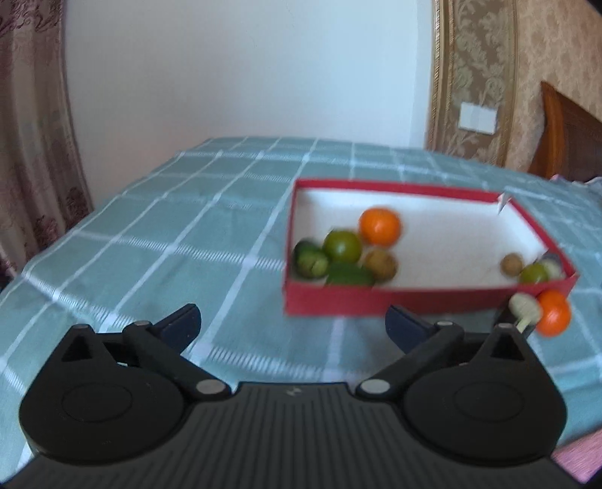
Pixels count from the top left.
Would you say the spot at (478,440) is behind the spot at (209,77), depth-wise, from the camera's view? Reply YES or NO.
NO.
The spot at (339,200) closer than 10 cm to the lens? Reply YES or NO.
NO.
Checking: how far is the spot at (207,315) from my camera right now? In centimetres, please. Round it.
20 cm.
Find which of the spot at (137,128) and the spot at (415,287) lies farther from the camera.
The spot at (137,128).
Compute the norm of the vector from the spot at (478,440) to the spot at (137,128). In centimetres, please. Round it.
100 cm.
